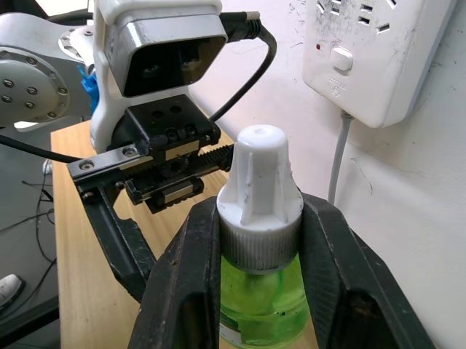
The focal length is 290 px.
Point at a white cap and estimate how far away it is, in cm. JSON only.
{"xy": [259, 201], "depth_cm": 7.8}
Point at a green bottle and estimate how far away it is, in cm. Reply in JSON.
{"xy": [264, 309], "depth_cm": 9.1}
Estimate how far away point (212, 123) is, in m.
0.153
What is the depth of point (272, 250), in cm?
7.9
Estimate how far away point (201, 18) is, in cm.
10.5
